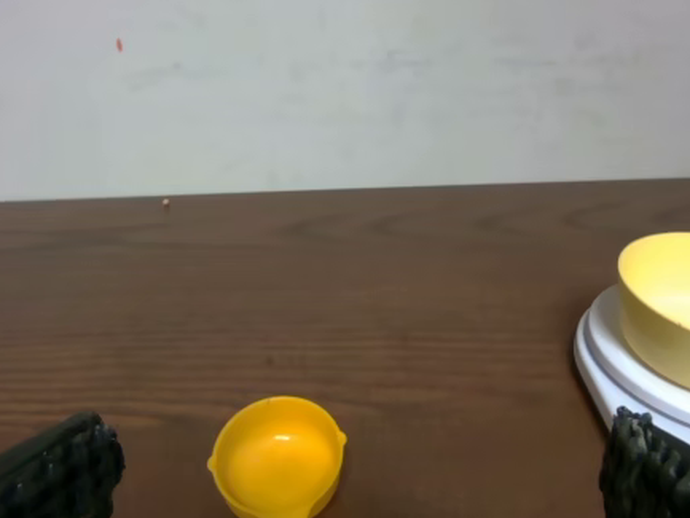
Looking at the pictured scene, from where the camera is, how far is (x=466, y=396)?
0.327m

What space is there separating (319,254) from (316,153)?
0.501 feet

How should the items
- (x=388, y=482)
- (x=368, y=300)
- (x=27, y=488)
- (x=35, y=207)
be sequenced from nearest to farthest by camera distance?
(x=27, y=488) → (x=388, y=482) → (x=368, y=300) → (x=35, y=207)

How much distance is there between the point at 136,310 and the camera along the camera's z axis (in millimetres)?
415

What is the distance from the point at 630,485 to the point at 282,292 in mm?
358

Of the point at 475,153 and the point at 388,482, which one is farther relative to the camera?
the point at 475,153

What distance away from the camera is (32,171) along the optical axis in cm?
58.5

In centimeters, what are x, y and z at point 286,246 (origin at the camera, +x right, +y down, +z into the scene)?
(-5.6, -1.2, 49.7)

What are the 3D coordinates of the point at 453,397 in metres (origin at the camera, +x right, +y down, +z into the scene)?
(0.069, 0.088, 0.326)

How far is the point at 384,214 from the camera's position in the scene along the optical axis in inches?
21.64

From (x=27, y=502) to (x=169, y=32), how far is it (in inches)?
20.83

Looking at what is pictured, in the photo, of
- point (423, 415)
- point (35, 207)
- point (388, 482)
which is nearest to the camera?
point (388, 482)

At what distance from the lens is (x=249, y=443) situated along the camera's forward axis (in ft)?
0.912

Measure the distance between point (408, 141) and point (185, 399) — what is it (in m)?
0.376

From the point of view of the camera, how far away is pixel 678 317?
0.312 meters

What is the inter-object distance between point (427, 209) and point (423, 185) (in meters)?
0.060

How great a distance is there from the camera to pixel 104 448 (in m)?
0.097

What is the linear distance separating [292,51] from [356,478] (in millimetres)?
420

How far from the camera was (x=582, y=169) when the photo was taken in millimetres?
605

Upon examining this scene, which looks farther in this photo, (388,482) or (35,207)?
(35,207)

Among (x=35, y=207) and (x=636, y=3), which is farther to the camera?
(x=35, y=207)

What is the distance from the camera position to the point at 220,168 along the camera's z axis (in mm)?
590

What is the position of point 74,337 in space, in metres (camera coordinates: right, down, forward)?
(-0.201, 0.058, 0.390)
